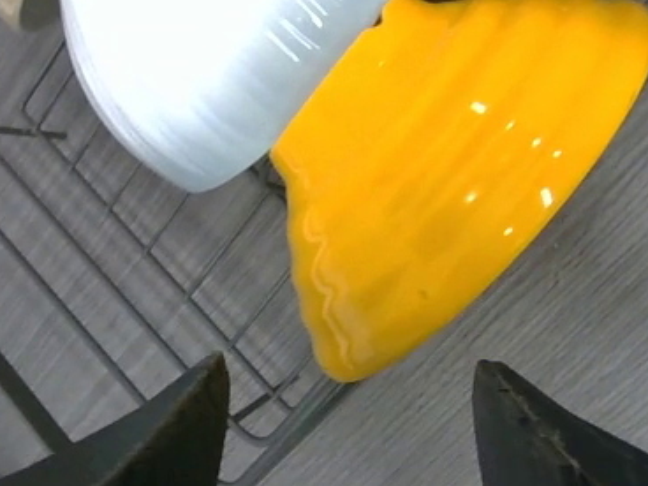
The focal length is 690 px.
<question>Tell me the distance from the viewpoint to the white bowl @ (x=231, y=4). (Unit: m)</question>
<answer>Around 0.164m.</answer>
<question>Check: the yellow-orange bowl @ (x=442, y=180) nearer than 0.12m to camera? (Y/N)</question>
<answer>N</answer>
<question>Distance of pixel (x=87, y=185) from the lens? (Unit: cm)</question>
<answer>It's roughly 34.9cm from the lens.</answer>
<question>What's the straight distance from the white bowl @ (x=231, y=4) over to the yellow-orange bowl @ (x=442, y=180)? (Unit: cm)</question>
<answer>I'd say 6.4cm.</answer>
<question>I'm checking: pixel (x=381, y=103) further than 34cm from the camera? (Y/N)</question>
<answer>N</answer>
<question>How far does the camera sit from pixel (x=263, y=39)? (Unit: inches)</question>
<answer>I'd estimate 6.4in.</answer>
